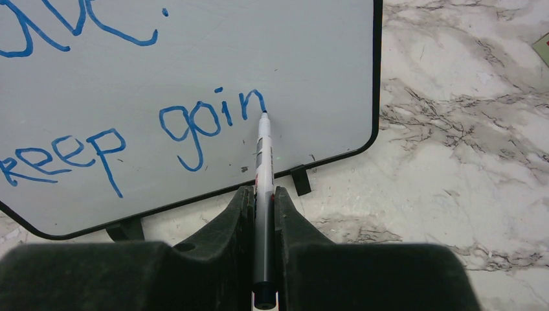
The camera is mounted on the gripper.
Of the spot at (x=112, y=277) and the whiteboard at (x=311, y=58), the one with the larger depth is the whiteboard at (x=311, y=58).
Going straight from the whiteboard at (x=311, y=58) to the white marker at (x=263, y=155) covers 0.074 m.
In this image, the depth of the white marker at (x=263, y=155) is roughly 0.165 m.
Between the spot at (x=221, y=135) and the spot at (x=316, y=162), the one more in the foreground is the spot at (x=221, y=135).
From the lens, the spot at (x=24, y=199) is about 0.209 m away.
